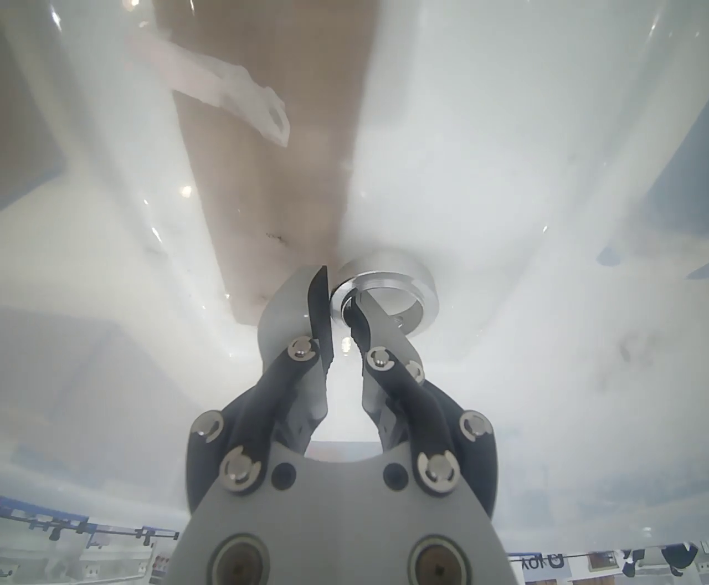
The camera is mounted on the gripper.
Query: Quick one: depth of the brown sheet @ (277, 166), in mm? Return JSON.
Result: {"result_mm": 99}
Query: Quick one: depth of the surface at (579, 238), in mm? Return JSON.
Result: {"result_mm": 108}
Query: Quick one: depth of the white plastic clip @ (243, 106), in mm? Return JSON.
Result: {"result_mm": 85}
Query: Quick one: depth of the surface at (271, 187), in mm? Return JSON.
Result: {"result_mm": 105}
